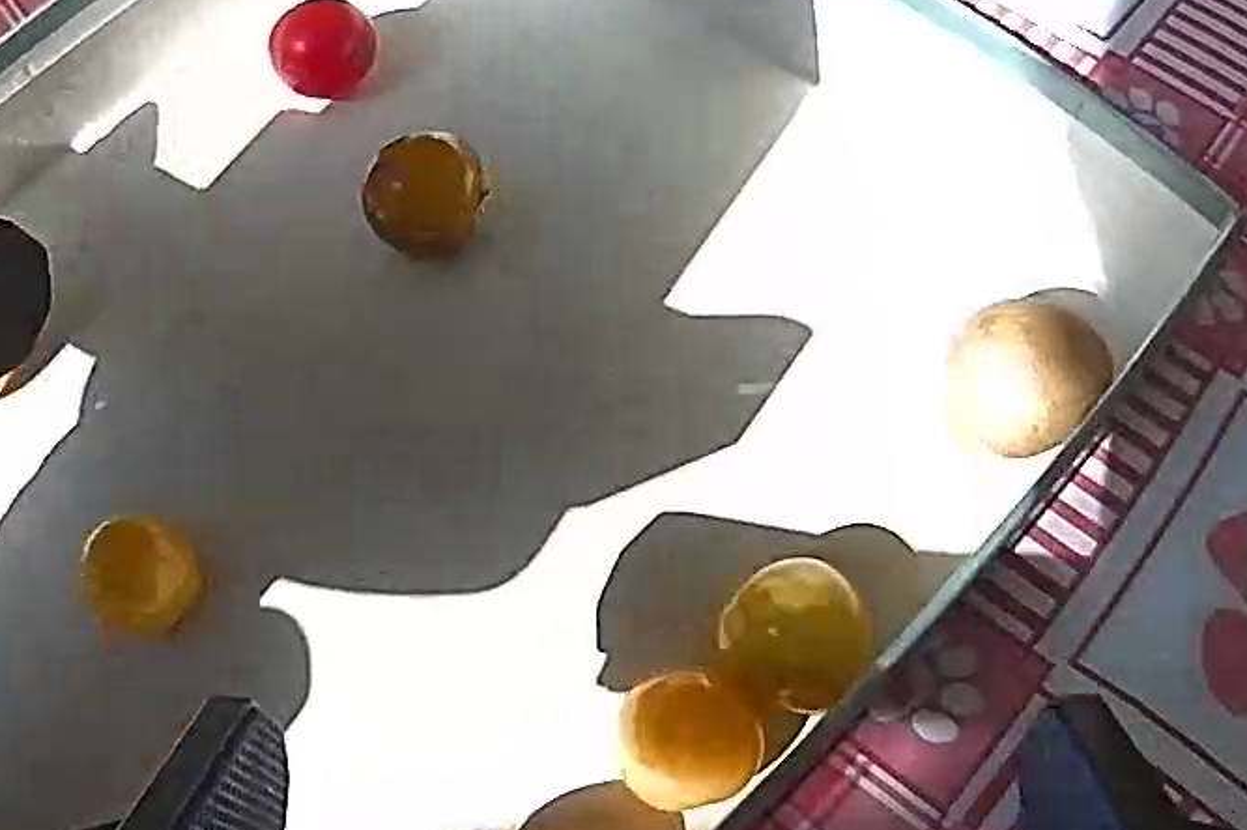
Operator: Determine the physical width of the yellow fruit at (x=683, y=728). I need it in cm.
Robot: 1.9 centimetres
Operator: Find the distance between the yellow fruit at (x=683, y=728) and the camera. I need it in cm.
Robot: That's 15.0 centimetres.
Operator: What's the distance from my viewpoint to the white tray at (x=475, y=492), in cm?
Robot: Its depth is about 18.2 centimetres.
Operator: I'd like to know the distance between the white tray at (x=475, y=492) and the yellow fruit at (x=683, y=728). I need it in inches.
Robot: Approximately 2.1 inches.
